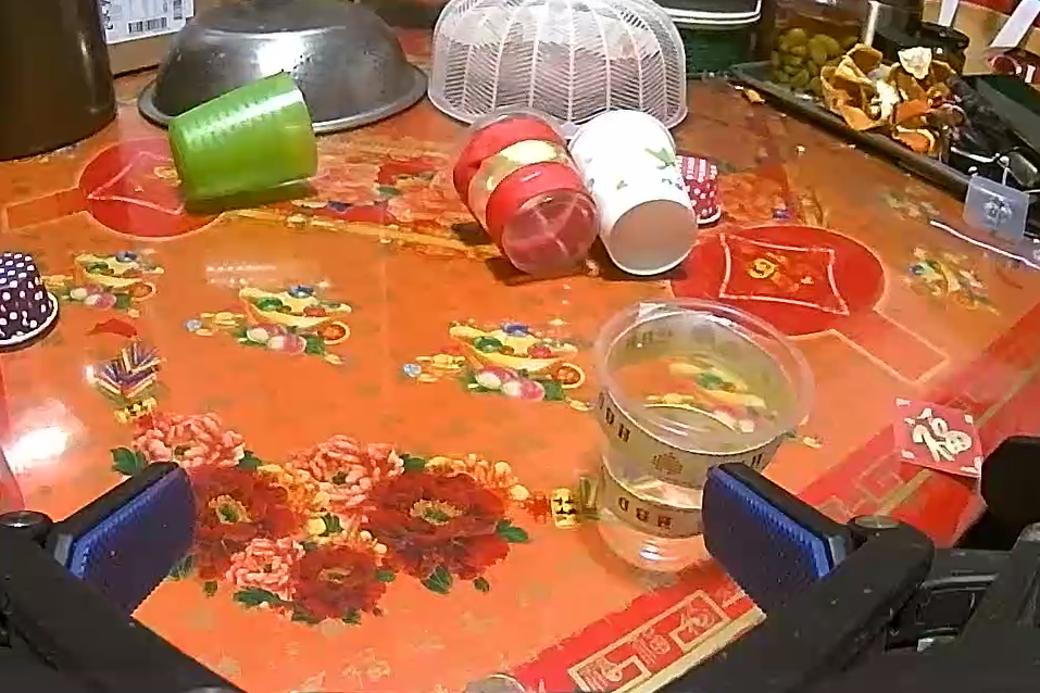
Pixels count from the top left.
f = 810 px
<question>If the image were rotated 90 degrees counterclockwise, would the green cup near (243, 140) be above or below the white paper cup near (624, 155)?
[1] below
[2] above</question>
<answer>[1]</answer>
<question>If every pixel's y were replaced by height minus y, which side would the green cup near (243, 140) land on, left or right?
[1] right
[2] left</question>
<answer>[2]</answer>
